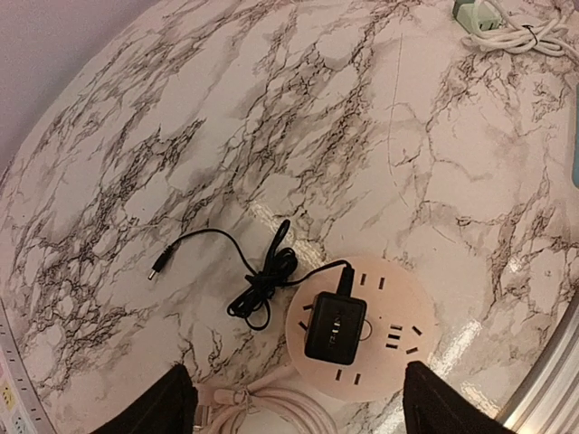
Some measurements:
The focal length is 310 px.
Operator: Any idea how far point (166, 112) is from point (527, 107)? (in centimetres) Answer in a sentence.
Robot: The 3D distance between point (166, 112) and point (527, 107) comes to 39.3 cm.
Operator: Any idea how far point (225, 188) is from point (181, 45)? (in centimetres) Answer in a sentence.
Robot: The 3D distance between point (225, 188) and point (181, 45) comes to 24.0 cm.
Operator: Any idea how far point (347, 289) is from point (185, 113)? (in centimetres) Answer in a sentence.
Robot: The 3D distance between point (347, 289) and point (185, 113) comes to 25.7 cm.
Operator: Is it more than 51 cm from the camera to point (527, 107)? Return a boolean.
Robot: false
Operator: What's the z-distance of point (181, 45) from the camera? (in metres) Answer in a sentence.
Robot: Looking through the camera, point (181, 45) is about 0.345 m away.
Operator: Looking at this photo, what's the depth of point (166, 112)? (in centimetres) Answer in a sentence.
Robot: Point (166, 112) has a depth from the camera of 31.0 cm.
